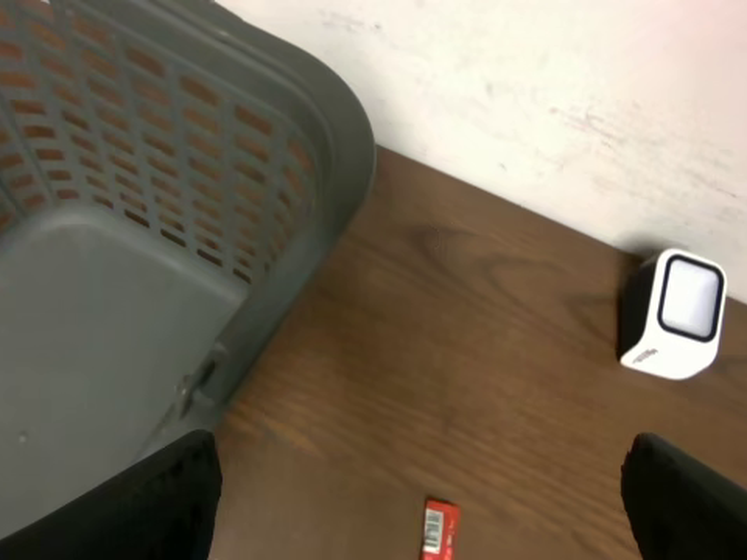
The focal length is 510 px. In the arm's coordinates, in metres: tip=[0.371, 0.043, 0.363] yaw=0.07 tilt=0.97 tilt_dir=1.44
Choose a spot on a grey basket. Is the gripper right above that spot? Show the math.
Grey basket: at (145, 148)
Going straight down, the gripper lands at: (285, 523)
Gap right in the image ≈ -0.143 m
Gap up in the image ≈ 0.246 m
Image right, in the arm's axes = (cos(yaw), sin(yaw)) = (cos(0.07), sin(0.07)) = (0.998, 0.070)
Image up, in the arm's axes = (-sin(yaw), cos(yaw)) = (-0.070, 0.998)
Move = gap right · image right + gap up · image up = -0.143 · (0.998, 0.070) + 0.246 · (-0.070, 0.998) = (-0.160, 0.235) m
New position = tip + move = (0.371, 0.043) + (-0.160, 0.235) = (0.211, 0.278) m
Distance to move = √((-0.160)² + 0.235²) = 0.284 m
Lined up (within 0.02 m)? 0.284 ≥ 0.02, so no
